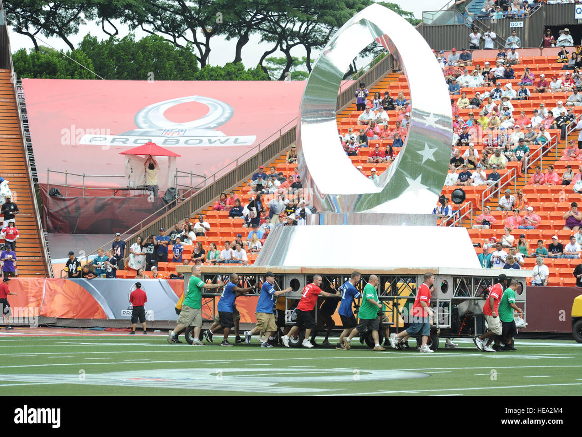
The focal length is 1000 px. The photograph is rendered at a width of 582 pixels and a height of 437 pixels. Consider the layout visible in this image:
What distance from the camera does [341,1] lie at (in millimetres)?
71884

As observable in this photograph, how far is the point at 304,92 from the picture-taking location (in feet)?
74.2

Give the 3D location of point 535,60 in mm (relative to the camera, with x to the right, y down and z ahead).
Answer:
(9741, -6300, 39681)

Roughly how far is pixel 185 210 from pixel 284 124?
35.0 feet

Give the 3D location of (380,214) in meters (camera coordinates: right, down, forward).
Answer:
(1.90, -0.08, 21.22)

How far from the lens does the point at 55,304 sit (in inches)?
1080

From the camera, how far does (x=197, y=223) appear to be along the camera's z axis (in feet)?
110

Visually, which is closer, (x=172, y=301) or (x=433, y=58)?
(x=433, y=58)

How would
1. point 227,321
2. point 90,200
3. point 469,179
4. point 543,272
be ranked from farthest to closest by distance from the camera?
point 90,200
point 469,179
point 543,272
point 227,321

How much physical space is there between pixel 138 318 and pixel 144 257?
23.2 ft

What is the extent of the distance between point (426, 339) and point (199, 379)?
288 inches

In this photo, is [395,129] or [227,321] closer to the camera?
[227,321]

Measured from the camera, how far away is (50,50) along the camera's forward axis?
7202 cm

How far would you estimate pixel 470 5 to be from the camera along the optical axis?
165 feet

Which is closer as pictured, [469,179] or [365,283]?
[365,283]

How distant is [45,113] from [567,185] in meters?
25.8

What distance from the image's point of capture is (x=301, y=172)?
74.7 ft

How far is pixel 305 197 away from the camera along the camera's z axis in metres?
22.8

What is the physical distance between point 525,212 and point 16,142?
864 inches

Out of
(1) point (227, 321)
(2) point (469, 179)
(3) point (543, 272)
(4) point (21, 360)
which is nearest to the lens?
(4) point (21, 360)

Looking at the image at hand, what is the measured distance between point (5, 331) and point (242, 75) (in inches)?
1866

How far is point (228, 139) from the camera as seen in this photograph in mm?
45399

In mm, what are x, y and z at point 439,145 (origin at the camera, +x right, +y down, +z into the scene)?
(3164, -1562, 21274)
